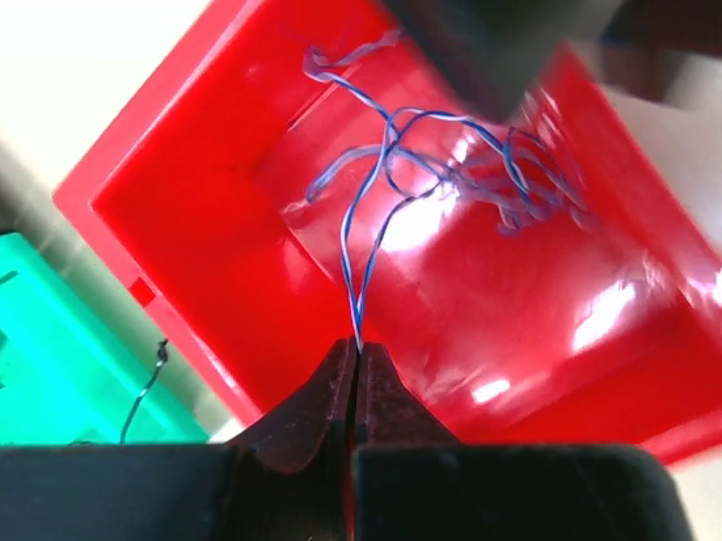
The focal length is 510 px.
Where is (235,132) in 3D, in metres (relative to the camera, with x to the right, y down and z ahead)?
(-0.037, -0.040, 0.153)

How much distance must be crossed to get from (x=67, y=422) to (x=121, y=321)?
7.4 centimetres

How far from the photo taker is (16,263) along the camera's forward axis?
8.14 inches

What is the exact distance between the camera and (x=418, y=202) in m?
0.180

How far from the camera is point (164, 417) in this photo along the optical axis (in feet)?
0.688

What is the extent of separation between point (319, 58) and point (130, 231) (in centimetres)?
7.3

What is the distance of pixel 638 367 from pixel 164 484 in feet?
0.573

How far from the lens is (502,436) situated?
193 millimetres

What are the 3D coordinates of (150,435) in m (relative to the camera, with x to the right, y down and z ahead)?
(-0.085, 0.067, 0.206)

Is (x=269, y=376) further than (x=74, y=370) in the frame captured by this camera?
No

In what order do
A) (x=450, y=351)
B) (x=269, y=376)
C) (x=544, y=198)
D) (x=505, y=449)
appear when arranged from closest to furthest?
1. (x=505, y=449)
2. (x=269, y=376)
3. (x=544, y=198)
4. (x=450, y=351)

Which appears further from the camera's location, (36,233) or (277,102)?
(36,233)

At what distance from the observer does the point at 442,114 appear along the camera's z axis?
6.72 inches

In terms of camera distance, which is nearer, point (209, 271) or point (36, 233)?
point (209, 271)

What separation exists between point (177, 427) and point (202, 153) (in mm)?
120

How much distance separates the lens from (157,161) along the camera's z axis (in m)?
0.134

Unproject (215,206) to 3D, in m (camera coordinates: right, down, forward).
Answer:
(-0.047, -0.021, 0.168)

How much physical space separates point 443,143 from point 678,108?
72 mm

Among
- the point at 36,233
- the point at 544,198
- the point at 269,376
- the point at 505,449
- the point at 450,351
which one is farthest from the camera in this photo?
the point at 36,233

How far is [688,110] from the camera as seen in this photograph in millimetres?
154

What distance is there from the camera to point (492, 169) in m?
0.173

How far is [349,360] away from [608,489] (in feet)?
0.309

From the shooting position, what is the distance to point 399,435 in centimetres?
7.9
